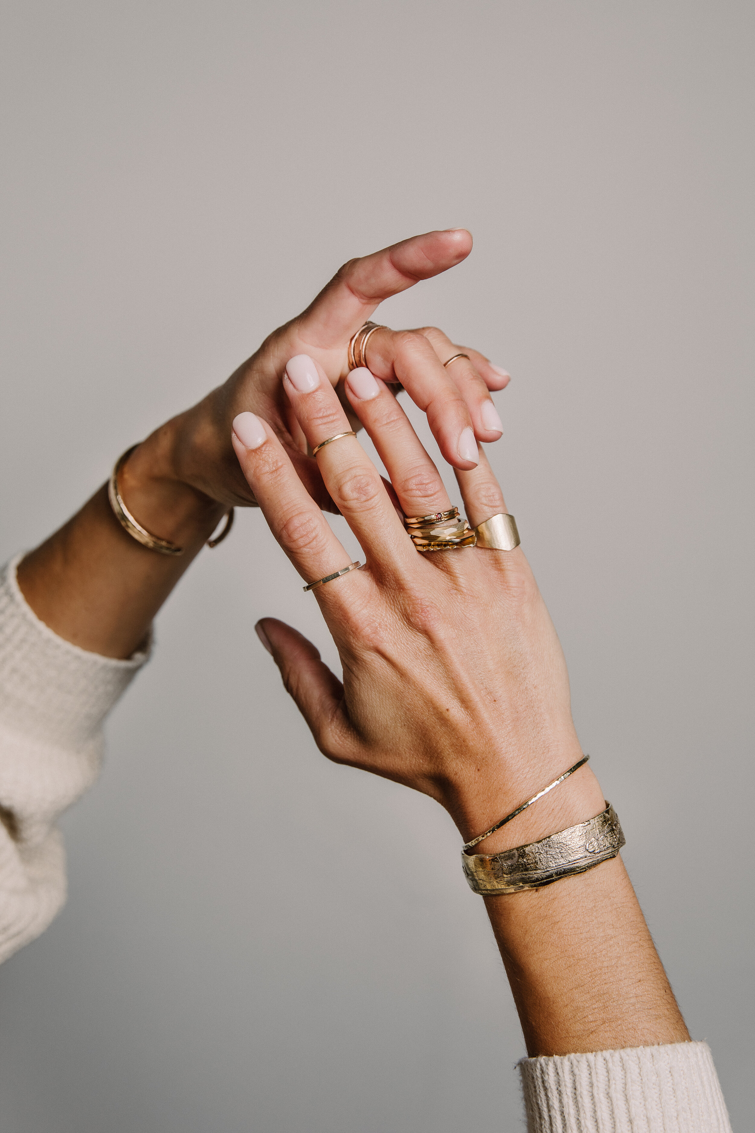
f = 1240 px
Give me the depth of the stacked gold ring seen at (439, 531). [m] It's 0.474 m away.
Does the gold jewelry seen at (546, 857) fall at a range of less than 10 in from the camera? No
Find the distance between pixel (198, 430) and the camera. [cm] Approximately 52.4 cm.
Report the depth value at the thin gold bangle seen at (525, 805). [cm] That's 43.4 cm.
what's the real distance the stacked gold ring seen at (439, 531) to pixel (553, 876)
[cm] I get 13.4 cm.
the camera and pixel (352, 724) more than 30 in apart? No
